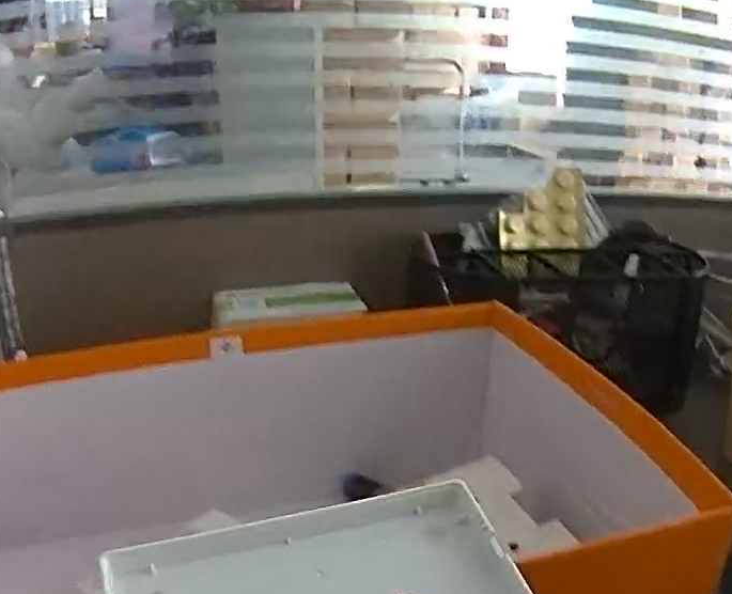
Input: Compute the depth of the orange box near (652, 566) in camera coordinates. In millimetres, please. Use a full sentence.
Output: The range from the camera to the orange box near (652, 566) is 231 millimetres.
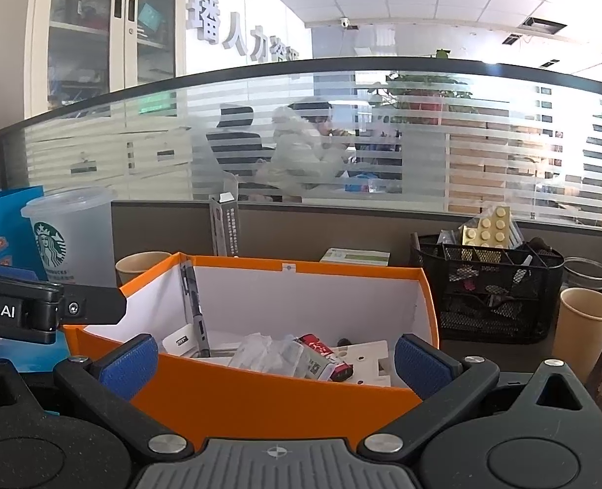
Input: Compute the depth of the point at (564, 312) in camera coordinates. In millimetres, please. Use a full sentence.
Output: The range from the camera to the point at (564, 312) is 298 millimetres.
